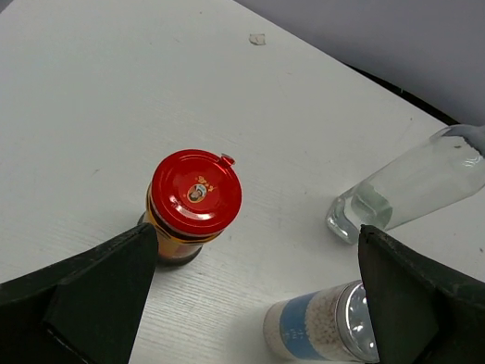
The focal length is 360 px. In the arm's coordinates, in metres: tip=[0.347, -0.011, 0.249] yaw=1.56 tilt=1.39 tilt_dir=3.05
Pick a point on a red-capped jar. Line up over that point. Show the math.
Red-capped jar: pixel (193, 200)
Where the gripper would land: (155, 315)
Error right in the image: about -0.006 m (measured in the arm's xy plane; from this camera angle, the point appears right of the landing spot)
Error up in the image: about 0.058 m
Image right, in the arm's axes = (cos(yaw), sin(yaw)) = (cos(1.56), sin(1.56)) = (0.011, 1.000)
Image up, in the arm's axes = (-sin(yaw), cos(yaw)) = (-1.000, 0.011)
Move = error right * image right + error up * image up = -0.006 * (0.011, 1.000) + 0.058 * (-1.000, 0.011) = (-0.058, -0.005) m
Target = tip + move = (0.347, -0.011) + (-0.058, -0.005) = (0.289, -0.016) m
Distance to move = sqrt((-0.058)^2 + (-0.005)^2) = 0.058 m
Lined up already (within 0.02 m)? 0.058 >= 0.02, so no
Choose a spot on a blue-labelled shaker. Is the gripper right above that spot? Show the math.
Blue-labelled shaker: pixel (315, 330)
Where the gripper would land: (155, 315)
Error right in the image: about 0.108 m
Error up in the image: about -0.018 m
Image right, in the arm's axes = (cos(yaw), sin(yaw)) = (cos(1.56), sin(1.56)) = (0.011, 1.000)
Image up, in the arm's axes = (-sin(yaw), cos(yaw)) = (-1.000, 0.011)
Move = error right * image right + error up * image up = 0.108 * (0.011, 1.000) + (-0.018) * (-1.000, 0.011) = (0.019, 0.108) m
Target = tip + move = (0.347, -0.011) + (0.019, 0.108) = (0.366, 0.097) m
Distance to move = sqrt(0.019^2 + 0.108^2) = 0.110 m
Lined up (within 0.02 m)? 0.110 >= 0.02, so no
